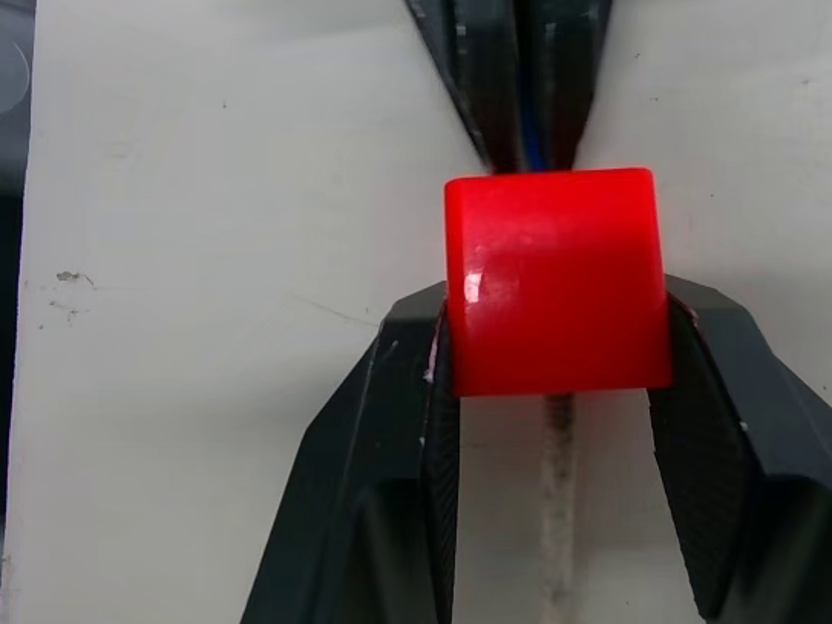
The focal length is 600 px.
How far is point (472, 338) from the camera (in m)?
0.08
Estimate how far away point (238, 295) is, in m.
0.11
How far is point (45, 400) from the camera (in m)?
0.10
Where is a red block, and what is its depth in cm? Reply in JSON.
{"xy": [553, 255], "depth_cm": 8.0}
